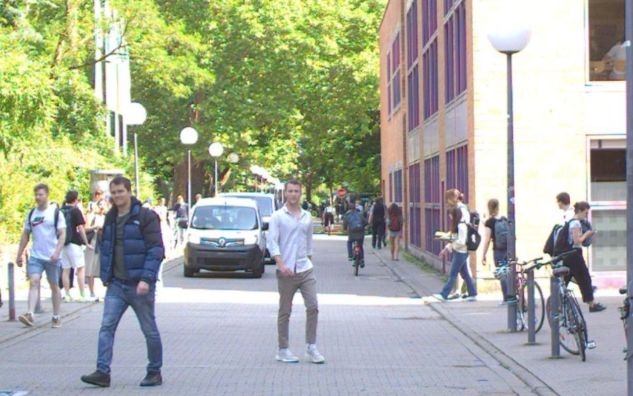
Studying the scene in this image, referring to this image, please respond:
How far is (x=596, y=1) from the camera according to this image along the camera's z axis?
141ft

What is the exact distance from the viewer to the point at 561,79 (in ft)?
141

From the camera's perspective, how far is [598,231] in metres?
34.8

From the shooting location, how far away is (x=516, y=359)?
2461 cm

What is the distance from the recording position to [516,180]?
141 feet

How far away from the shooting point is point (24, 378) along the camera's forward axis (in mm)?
22085
